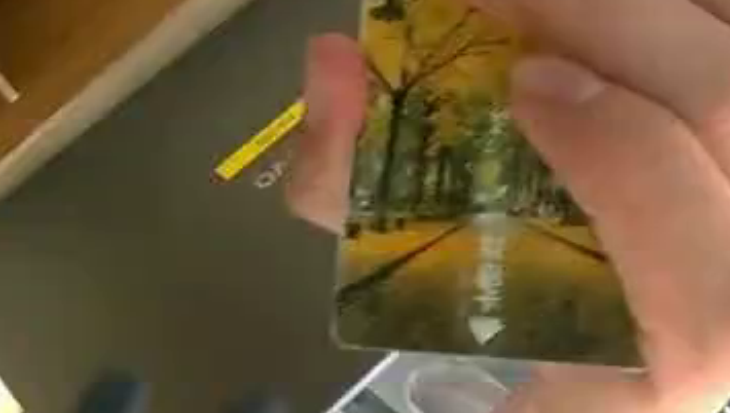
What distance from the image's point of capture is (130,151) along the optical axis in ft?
1.54

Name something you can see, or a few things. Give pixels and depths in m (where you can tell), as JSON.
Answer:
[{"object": "card", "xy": [467, 173]}, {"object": "box", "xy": [3, 48], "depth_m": 0.307}]

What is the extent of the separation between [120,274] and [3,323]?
0.06 meters

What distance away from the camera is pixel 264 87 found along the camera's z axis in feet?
1.56

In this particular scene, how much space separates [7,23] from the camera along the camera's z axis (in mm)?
313

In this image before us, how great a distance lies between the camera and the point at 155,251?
41.4 cm

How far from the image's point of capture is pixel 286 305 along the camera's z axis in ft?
1.21

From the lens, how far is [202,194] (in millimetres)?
433

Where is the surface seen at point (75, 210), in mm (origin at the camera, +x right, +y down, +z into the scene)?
(-150, 2, 449)

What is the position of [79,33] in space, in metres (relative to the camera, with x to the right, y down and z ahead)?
(-0.098, -0.059, 0.305)

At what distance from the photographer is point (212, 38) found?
1.707 feet

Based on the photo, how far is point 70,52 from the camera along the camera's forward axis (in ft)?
0.99
